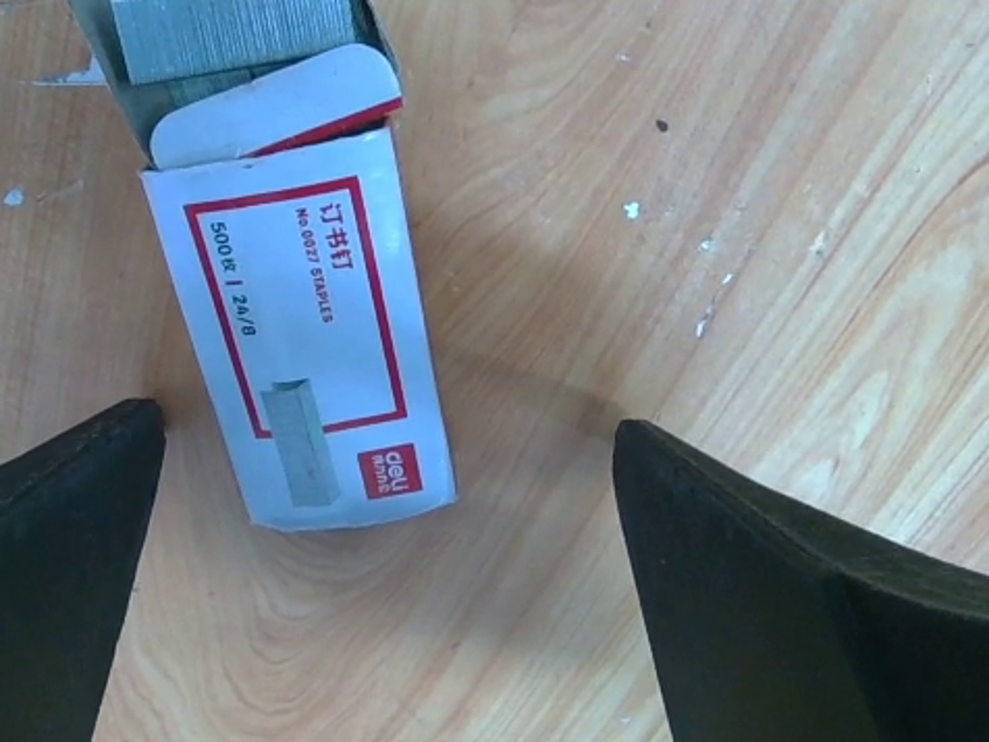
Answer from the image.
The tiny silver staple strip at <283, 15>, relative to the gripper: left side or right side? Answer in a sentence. With the gripper as reference, the tiny silver staple strip at <283, 15> sits to the left.
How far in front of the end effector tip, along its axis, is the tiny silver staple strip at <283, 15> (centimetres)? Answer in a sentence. Depth-wise, along the approach, the tiny silver staple strip at <283, 15> lies in front of the fingers by 2.4 centimetres.
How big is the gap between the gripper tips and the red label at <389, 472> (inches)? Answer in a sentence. From the end effector fingertips to the red label at <389, 472> it is 0.4 inches.
